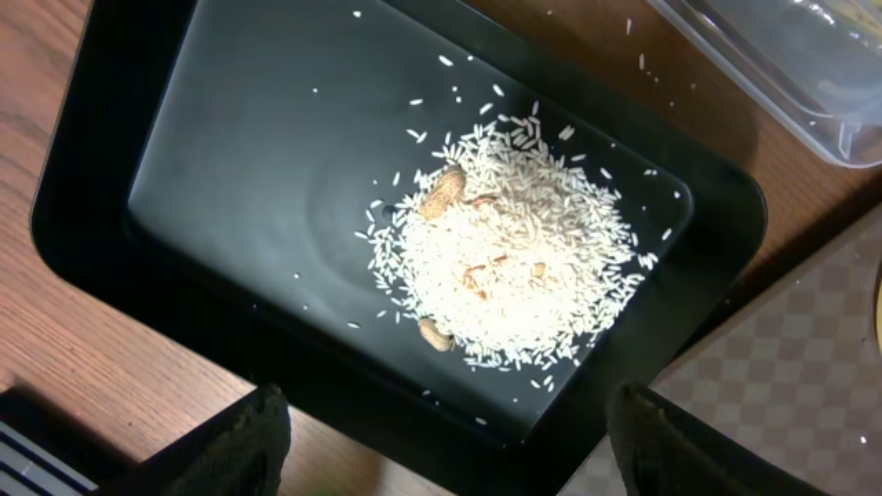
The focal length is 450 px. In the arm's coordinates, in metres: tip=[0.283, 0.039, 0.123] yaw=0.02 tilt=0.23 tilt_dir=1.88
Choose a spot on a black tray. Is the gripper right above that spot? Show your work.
Black tray: at (262, 159)
Where the gripper would land: (460, 259)
Gap right in the picture ≈ -0.099 m
Gap up in the picture ≈ 0.047 m
Picture right, in the arm's axes = (cos(yaw), sin(yaw)) = (cos(0.02), sin(0.02)) = (1.000, 0.020)
Picture up, in the arm's axes = (-sin(yaw), cos(yaw)) = (-0.020, 1.000)
Move = gap right × picture right + gap up × picture up = -0.099 × (1.000, 0.020) + 0.047 × (-0.020, 1.000) = (-0.100, 0.045) m
Target = tip + move = (0.283, 0.039) + (-0.100, 0.045) = (0.183, 0.084) m
Length of the move = √((-0.100)² + 0.045²) = 0.110 m
Lined up (within 0.02 m)? 0.110 ≥ 0.02, so no
